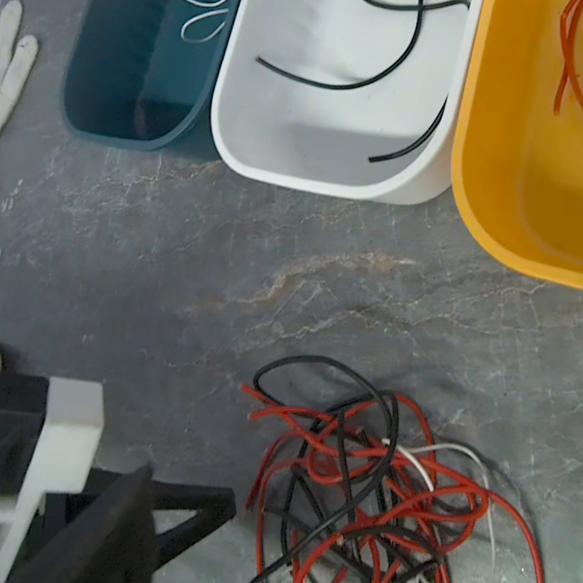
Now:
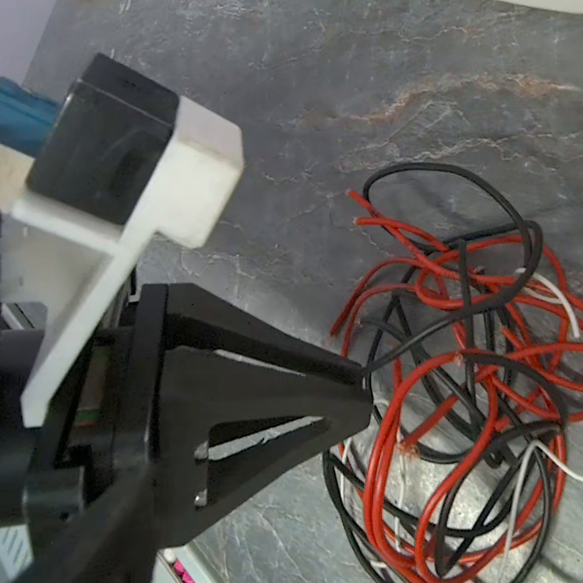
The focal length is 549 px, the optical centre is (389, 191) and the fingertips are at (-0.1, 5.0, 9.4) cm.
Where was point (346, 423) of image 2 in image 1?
out of view
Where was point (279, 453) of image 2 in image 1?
out of view
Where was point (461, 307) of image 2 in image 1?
[346, 481]
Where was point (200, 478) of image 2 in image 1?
out of view
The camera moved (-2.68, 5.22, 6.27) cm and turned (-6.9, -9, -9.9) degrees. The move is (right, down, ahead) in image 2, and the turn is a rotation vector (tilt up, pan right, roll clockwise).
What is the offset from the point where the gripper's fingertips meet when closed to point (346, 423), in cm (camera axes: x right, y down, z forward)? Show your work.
Same point in image 1: out of view, so can't triangulate
Depth: about 20.7 cm
Right of the camera: about -1.6 cm
Down from the camera: about 8.2 cm
From the fingertips = (right, down, depth) - fingertips = (-1.6, 8.2, 20.7) - (-0.1, 5.0, 9.4) = (-1.5, 3.2, 11.3) cm
Between the fingers? no
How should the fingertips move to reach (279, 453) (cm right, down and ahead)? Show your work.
Same point in image 1: out of view, so can't triangulate
Depth: about 19.9 cm
Right of the camera: about -4.0 cm
Down from the camera: about 8.9 cm
From the fingertips = (right, down, depth) - fingertips = (-4.0, 8.9, 19.9) - (-0.1, 5.0, 9.4) = (-3.9, 3.9, 10.5) cm
Between the fingers? no
